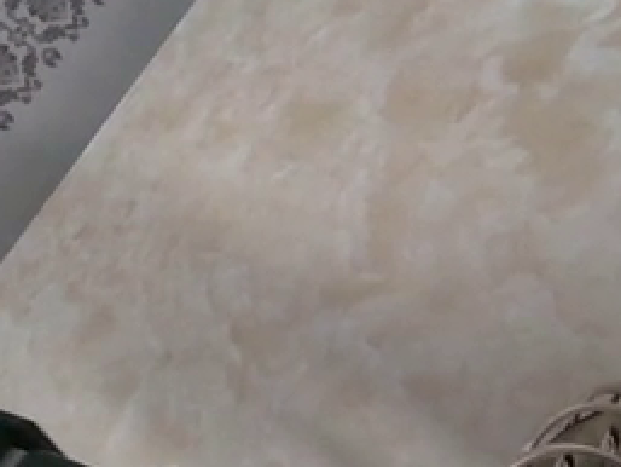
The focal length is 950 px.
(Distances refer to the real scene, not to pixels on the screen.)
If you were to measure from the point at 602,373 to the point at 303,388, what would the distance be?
153 millimetres

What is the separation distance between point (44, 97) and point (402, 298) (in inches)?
16.59

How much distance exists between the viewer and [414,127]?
1.669 ft

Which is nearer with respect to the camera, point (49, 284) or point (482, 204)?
point (482, 204)

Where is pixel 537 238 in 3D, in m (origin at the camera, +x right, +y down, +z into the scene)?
(0.100, 0.002, 0.413)

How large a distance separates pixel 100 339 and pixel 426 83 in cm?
24.7

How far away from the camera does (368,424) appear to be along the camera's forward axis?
0.415 metres

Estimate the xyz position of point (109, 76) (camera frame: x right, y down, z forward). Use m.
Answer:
(-0.156, -0.122, 0.785)

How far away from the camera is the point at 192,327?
0.534m

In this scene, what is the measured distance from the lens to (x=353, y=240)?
1.602ft

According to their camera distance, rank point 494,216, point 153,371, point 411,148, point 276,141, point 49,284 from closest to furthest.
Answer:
point 494,216 < point 411,148 < point 153,371 < point 276,141 < point 49,284

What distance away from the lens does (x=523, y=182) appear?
1.434ft

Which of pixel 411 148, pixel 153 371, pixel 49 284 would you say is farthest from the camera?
pixel 49 284

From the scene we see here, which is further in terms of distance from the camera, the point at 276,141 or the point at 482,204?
the point at 276,141

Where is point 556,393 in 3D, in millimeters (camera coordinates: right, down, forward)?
(97, 62, 364)

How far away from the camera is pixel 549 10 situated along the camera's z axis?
491mm

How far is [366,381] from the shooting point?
43.0 cm

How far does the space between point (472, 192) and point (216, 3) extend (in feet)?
1.126

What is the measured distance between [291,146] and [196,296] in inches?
4.09

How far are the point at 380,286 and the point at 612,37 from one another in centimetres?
16.1

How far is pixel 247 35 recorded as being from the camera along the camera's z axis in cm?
67.3

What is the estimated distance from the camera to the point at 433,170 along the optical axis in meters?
0.480
